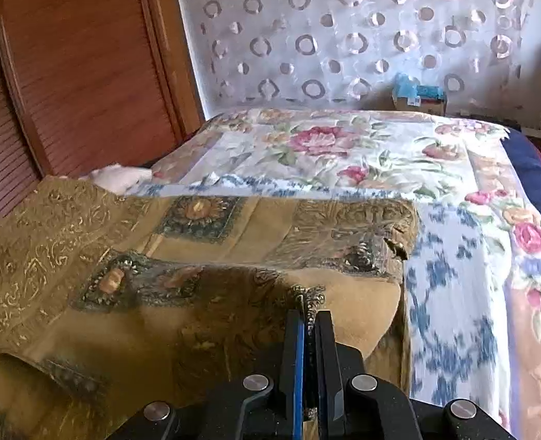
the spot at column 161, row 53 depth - 1.19 meters
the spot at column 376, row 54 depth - 1.70 meters
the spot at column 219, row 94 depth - 2.23 meters
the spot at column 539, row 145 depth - 1.38 meters
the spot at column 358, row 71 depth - 1.81 meters
